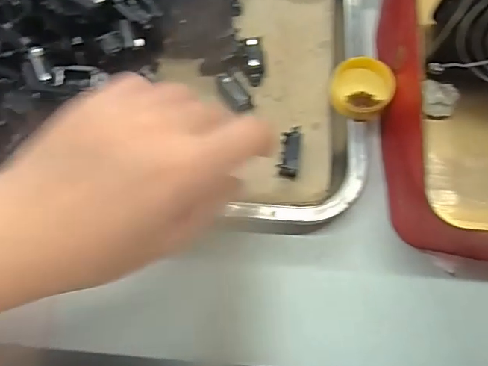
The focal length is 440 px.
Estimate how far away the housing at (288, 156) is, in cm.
30.2
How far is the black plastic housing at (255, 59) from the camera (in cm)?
31.9
